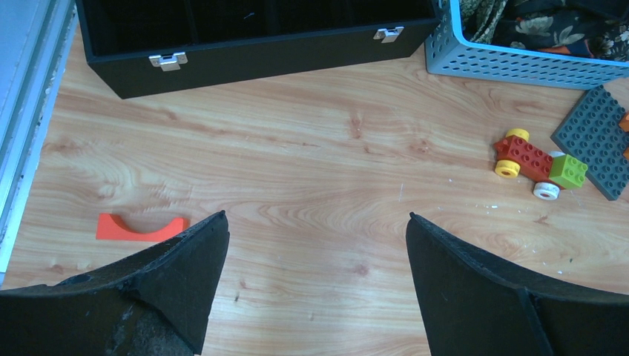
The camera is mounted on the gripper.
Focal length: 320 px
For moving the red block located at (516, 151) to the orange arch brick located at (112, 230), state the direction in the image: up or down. down
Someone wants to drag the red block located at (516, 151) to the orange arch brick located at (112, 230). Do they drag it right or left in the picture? left
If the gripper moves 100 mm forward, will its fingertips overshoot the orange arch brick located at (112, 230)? yes
